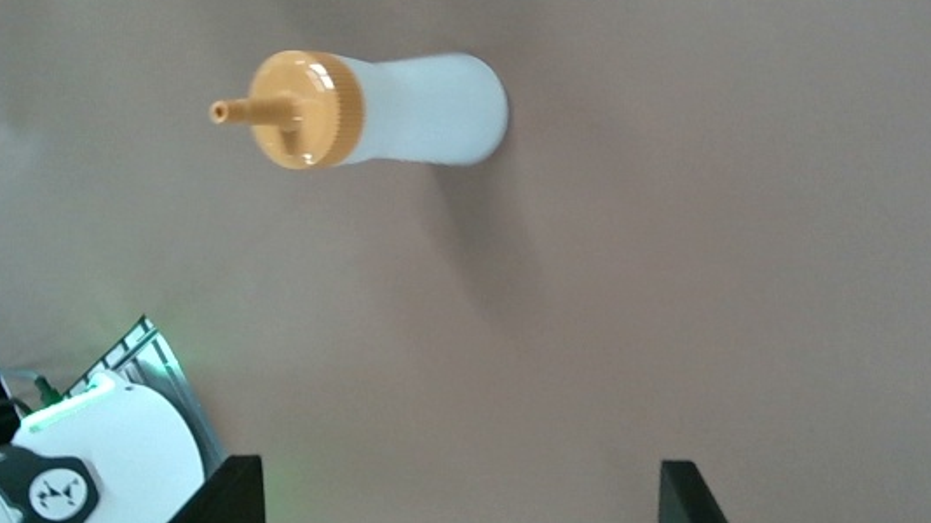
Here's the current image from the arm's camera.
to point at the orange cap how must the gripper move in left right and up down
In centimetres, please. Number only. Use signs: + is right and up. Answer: [-8, 10]
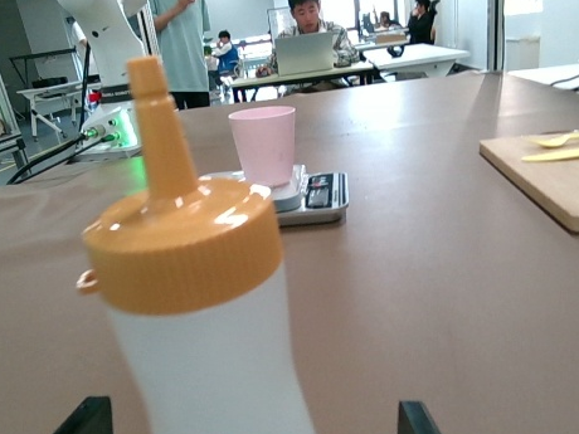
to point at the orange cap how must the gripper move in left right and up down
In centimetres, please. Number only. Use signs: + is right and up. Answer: [-1, 6]
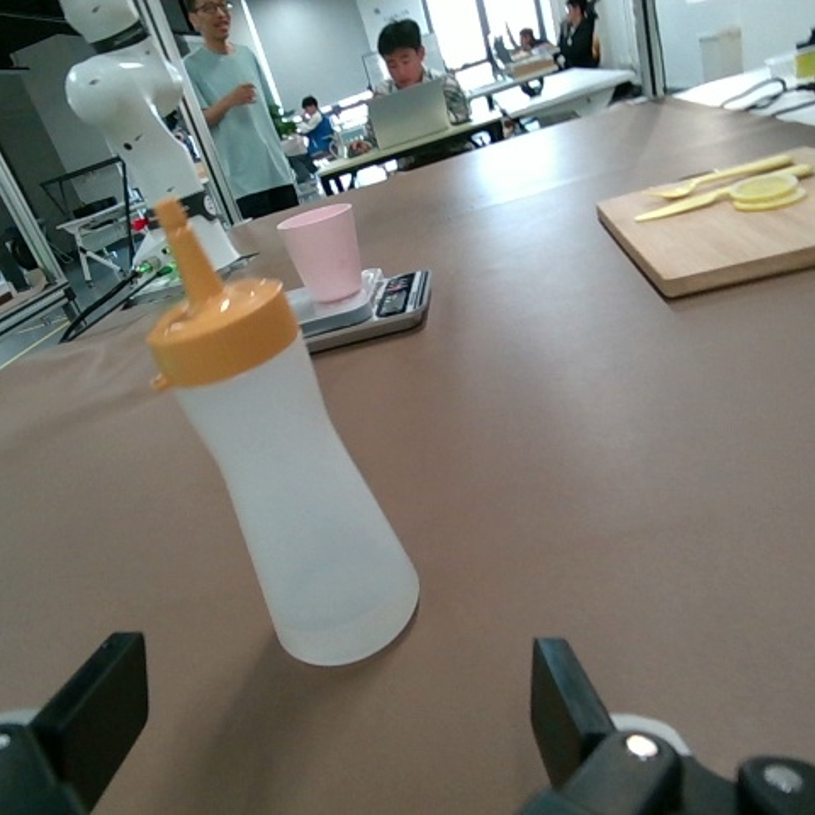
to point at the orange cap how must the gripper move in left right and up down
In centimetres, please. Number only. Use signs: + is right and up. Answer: [-4, 8]
